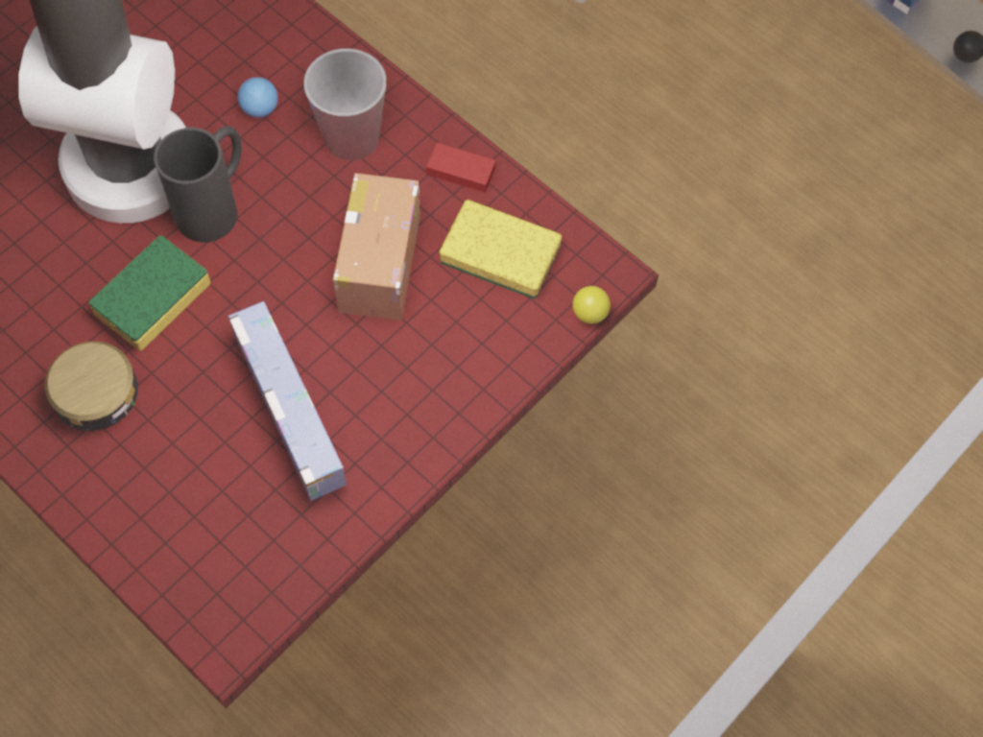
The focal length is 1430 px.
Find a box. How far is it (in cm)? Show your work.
Pixel: (377, 247)
Edges: (364, 314), (389, 177)
Span in the image = sqrt((389 - 364)^2 + (314 - 177)^2) = 139 px
Real span ≈ 14.1 cm
Distance = focal length * real span / span in the image = 1430 * 14.1 / 139 = 145.1 cm
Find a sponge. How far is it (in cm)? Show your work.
Pixel: (500, 249)
Edges: (451, 230), (549, 267)
Span in the image = sqrt((549 - 451)^2 + (267 - 230)^2) = 105 px
Real span ≈ 11.0 cm
Distance = focal length * real span / span in the image = 1430 * 11.0 / 105 = 149.8 cm
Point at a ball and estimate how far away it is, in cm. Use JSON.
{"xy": [591, 304], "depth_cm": 143.4}
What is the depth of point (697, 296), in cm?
227.2
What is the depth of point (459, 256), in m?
1.467
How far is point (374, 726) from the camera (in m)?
1.974
